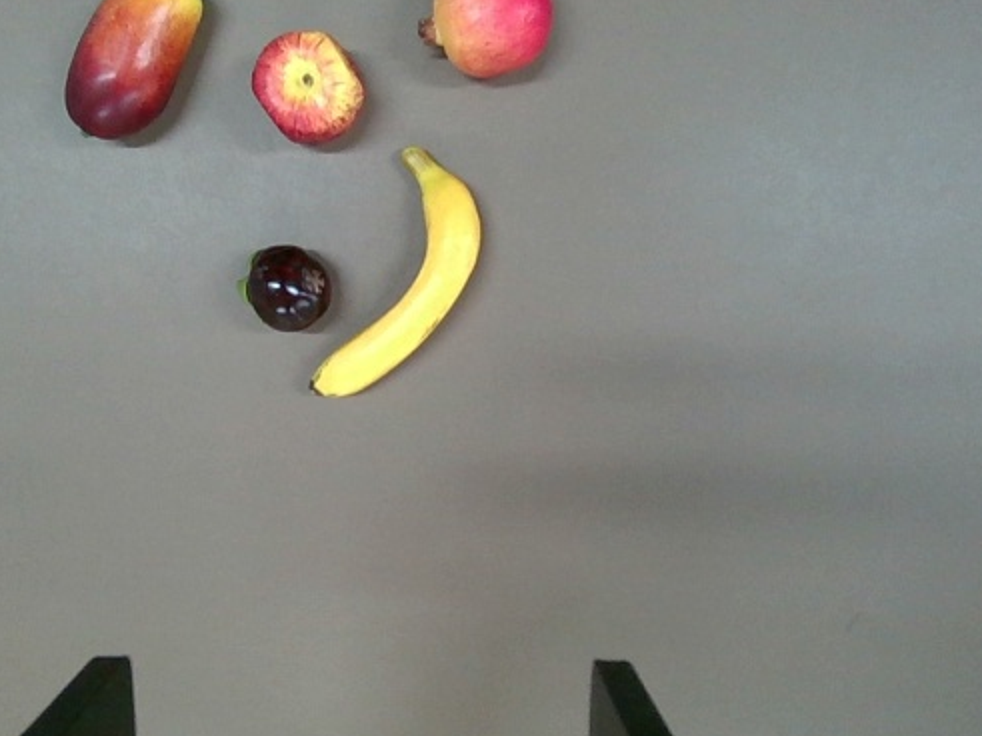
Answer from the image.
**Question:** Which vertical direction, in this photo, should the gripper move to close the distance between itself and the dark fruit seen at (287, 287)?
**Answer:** Up.

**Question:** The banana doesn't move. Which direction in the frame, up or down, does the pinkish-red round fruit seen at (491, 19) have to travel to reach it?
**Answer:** Down.

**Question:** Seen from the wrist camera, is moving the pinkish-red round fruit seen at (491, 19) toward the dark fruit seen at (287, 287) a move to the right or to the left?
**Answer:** Left.

